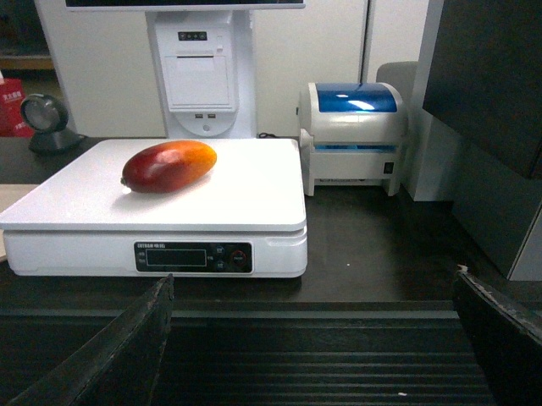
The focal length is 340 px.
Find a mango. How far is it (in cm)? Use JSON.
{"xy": [168, 166], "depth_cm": 40.0}
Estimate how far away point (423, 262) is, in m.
0.449
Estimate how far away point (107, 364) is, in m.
0.067
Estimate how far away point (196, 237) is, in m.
0.376
